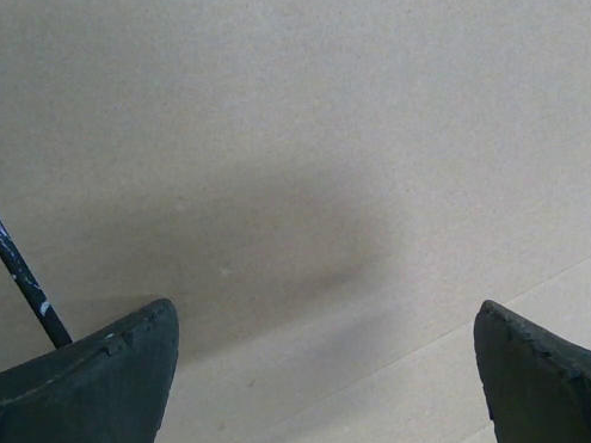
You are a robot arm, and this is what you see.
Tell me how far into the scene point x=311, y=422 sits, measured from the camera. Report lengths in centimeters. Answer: 18.1 cm
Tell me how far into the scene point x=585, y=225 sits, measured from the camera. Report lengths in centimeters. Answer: 20.3 cm
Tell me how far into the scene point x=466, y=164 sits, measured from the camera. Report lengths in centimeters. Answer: 17.3 cm
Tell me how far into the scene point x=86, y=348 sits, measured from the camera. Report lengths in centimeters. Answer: 10.6 cm
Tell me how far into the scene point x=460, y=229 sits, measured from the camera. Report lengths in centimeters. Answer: 18.0 cm
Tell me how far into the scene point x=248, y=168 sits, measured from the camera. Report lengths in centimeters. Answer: 14.6 cm
